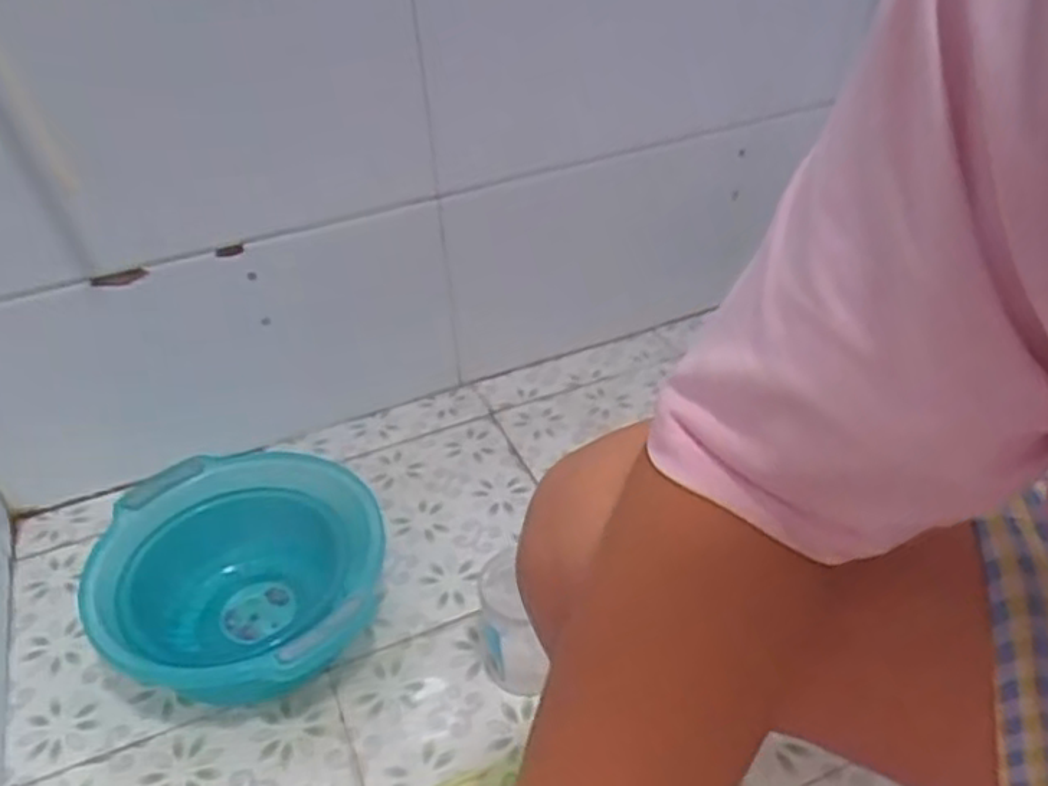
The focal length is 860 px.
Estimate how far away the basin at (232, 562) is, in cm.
90.8
